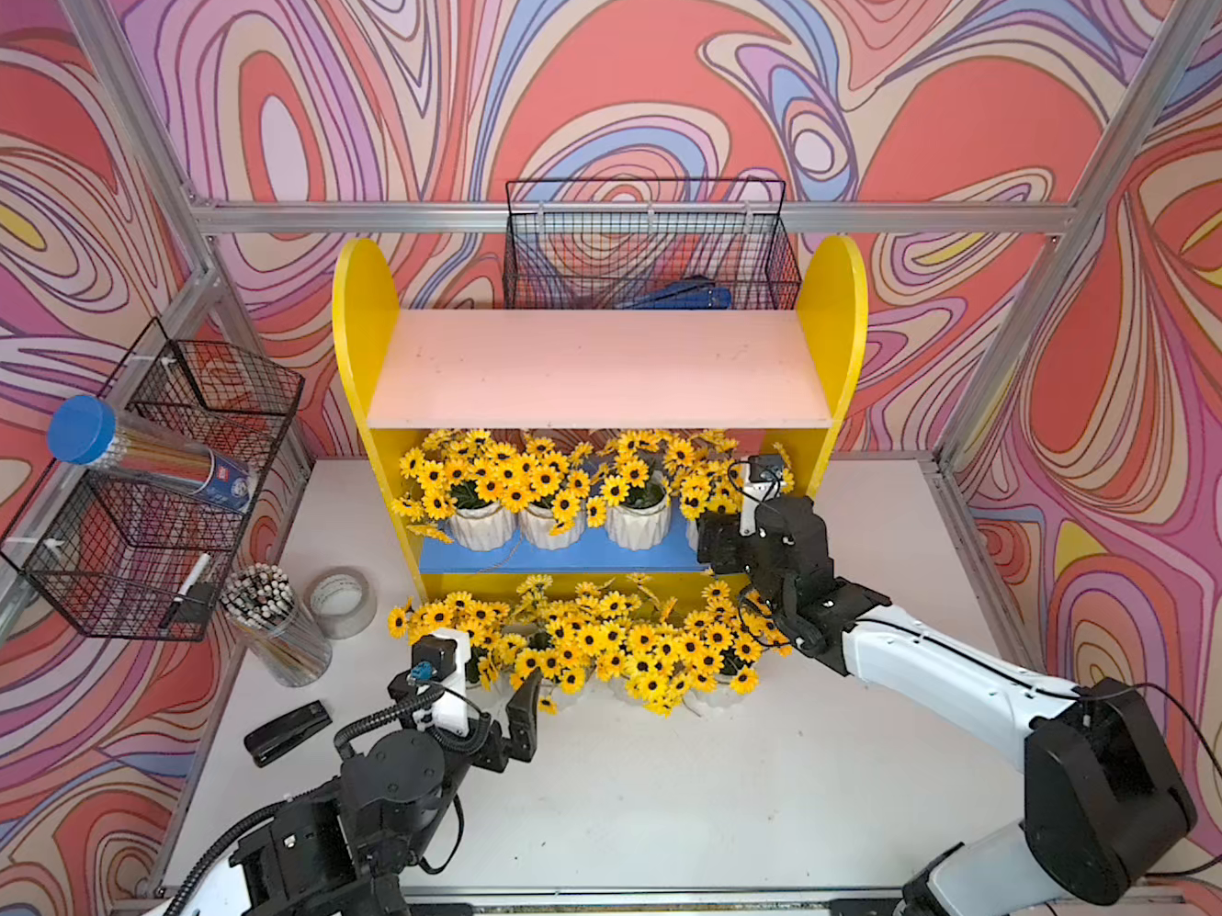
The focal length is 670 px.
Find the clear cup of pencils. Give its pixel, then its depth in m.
(258, 600), 0.815 m
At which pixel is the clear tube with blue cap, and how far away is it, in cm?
(229, 480), 77.0 cm
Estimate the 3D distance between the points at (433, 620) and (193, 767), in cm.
42.6
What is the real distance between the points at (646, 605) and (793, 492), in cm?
23.6
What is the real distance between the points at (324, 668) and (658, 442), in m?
0.567
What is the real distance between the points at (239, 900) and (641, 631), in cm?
48.8
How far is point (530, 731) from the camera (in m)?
0.613
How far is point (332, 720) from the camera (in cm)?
91.5
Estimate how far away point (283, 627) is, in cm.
85.0
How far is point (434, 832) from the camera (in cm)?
56.2
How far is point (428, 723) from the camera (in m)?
0.564
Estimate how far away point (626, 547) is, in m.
0.912
